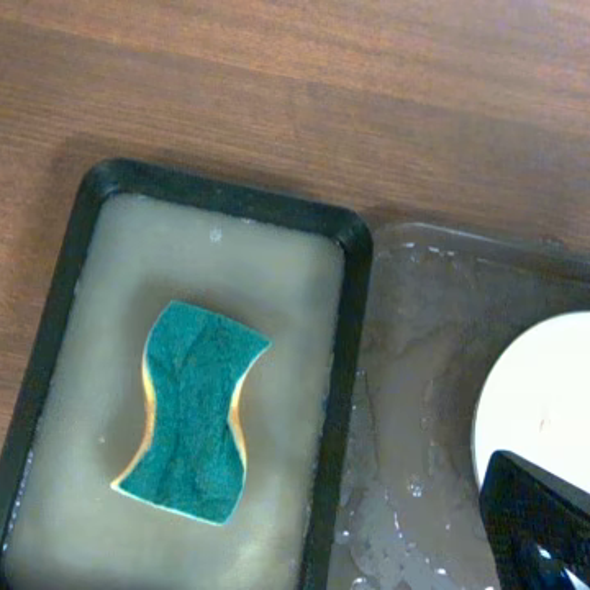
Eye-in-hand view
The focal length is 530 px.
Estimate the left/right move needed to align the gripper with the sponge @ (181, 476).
left: 2.4 cm
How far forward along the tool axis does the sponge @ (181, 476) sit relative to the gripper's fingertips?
roughly 14.8 cm
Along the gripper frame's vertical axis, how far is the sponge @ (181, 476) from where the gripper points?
down: 14.5 cm
